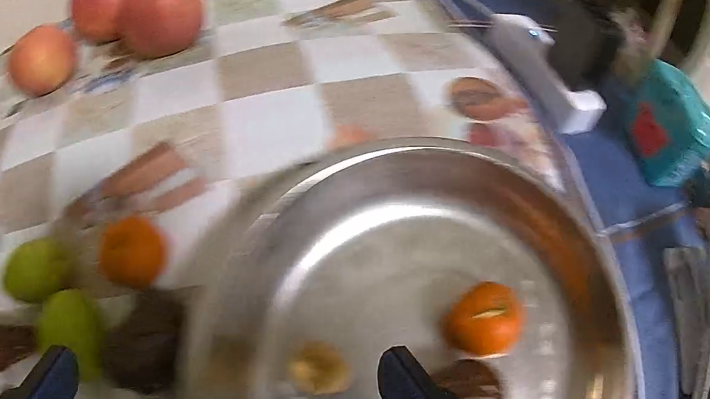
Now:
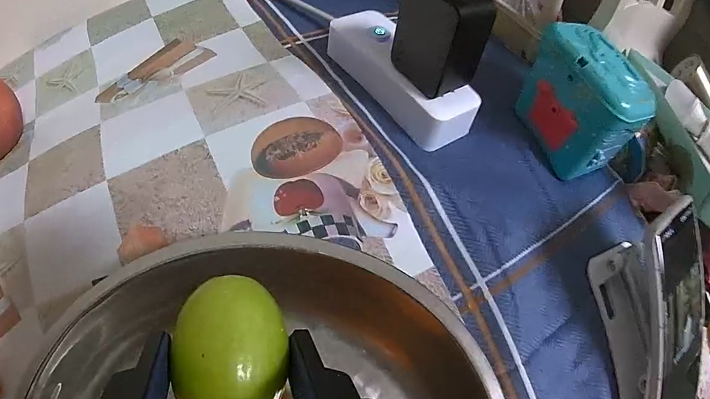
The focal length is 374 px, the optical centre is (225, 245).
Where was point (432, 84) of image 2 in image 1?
[572, 82]
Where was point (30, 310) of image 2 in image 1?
[222, 183]
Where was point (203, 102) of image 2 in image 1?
[394, 47]
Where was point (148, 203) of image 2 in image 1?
[357, 110]
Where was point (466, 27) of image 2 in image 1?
[607, 42]
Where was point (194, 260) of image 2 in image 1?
[422, 153]
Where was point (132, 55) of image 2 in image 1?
out of view
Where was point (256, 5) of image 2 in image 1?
out of view
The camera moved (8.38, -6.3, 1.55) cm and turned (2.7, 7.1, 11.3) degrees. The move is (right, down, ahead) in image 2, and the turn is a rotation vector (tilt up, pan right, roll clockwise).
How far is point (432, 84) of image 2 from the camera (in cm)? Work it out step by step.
In image 1: (572, 82)
Lens distortion: too large to triangulate
Depth ≈ 17.2 cm
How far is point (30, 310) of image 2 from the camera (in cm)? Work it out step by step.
In image 1: (222, 183)
Lens distortion: too large to triangulate
Depth ≈ 20.4 cm
